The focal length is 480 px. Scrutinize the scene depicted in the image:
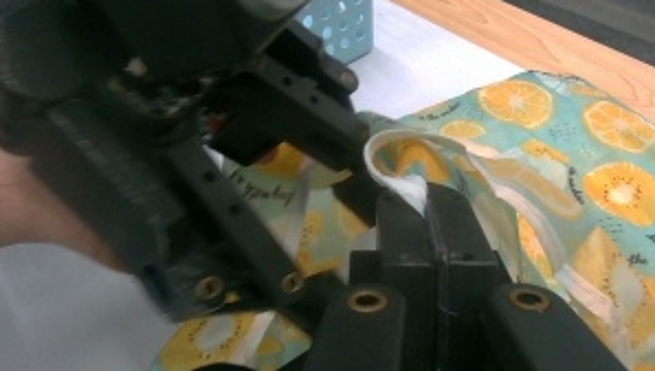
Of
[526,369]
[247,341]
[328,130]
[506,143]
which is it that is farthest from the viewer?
[506,143]

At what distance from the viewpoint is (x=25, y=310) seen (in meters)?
0.282

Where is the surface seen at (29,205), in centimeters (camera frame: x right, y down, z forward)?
(-7.2, 0.5, 12.3)

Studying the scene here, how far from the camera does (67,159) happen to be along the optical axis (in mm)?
85

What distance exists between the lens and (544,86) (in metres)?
0.331

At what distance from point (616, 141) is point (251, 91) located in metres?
0.249

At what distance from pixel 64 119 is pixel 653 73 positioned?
0.425 metres

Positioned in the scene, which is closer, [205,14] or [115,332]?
[205,14]

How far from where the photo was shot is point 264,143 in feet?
0.588

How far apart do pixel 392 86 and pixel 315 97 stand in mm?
228

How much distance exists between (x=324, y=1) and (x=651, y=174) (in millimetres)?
240

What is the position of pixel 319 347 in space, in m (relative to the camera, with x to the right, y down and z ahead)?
(-0.001, 0.026, 0.075)

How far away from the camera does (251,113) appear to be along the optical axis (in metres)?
0.157

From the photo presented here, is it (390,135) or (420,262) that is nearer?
(420,262)

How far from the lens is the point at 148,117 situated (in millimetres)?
90

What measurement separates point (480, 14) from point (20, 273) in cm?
42.2

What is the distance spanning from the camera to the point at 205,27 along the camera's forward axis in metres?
0.081

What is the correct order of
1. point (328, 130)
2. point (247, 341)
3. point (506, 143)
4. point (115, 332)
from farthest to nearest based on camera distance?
point (506, 143) → point (115, 332) → point (247, 341) → point (328, 130)

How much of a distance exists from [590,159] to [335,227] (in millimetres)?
184

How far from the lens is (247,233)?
9.6 cm

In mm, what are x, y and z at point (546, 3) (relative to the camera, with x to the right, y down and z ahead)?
(744, -621, 1565)

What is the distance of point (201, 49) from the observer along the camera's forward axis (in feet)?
0.276

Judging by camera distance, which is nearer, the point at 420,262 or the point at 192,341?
the point at 420,262
